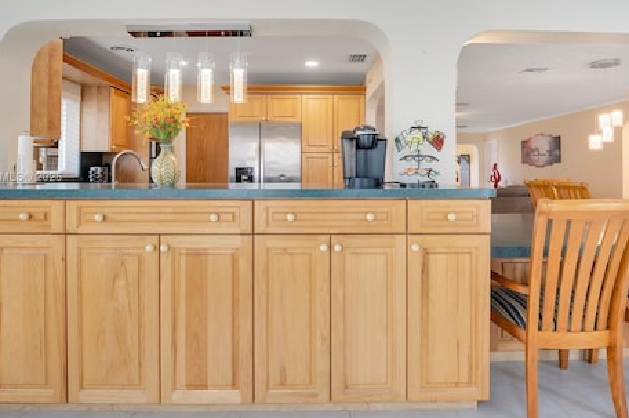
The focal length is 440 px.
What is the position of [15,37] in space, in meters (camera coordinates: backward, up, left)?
(-2.50, 0.97, 1.69)

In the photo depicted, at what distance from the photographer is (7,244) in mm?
1924

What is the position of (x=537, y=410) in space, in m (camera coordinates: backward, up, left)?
(-1.92, -0.85, -0.95)

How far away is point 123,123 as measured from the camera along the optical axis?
5.07 m

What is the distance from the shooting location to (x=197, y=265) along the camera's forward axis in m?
1.91

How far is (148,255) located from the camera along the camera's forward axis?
1906 millimetres

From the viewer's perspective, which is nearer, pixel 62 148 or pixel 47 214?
pixel 47 214

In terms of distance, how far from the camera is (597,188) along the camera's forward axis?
7.91m

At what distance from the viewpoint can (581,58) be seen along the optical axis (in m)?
4.84

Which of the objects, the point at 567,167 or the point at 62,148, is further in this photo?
the point at 567,167

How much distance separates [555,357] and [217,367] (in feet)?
6.28

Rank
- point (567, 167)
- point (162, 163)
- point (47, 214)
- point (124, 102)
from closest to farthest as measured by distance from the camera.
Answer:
point (47, 214) → point (162, 163) → point (124, 102) → point (567, 167)

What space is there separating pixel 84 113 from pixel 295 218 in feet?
13.1

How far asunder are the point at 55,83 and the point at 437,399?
321 centimetres

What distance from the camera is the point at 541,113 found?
30.2 feet

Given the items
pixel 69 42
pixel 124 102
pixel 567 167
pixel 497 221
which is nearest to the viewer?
pixel 497 221

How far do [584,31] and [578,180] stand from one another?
23.3 ft

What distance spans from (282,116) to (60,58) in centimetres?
285

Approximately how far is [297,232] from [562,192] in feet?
12.5

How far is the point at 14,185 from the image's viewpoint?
2.38m

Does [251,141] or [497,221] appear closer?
[497,221]

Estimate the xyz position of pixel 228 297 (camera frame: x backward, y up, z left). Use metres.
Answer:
(-1.92, -0.37, 0.36)

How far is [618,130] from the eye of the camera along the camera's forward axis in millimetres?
7347
